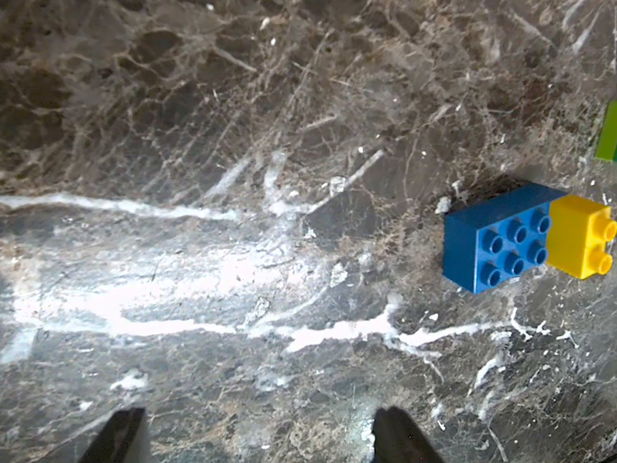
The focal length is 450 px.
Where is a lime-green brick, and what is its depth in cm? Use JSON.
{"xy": [614, 117], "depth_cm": 25.1}
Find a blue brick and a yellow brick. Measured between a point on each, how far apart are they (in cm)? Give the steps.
Blue brick: at (493, 235), depth ≈ 20.3 cm
Yellow brick: at (583, 227), depth ≈ 20.6 cm
Difference in the image plane ≈ 4.3 cm
Depth difference = 20.6 - 20.3 = 0.3 cm
Distance = √(difference in the image plane² + depth difference²) = √(4.3² + 0.3²) = 4.3 cm
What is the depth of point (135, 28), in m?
0.138
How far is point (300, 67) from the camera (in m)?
0.165
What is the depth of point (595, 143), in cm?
25.8
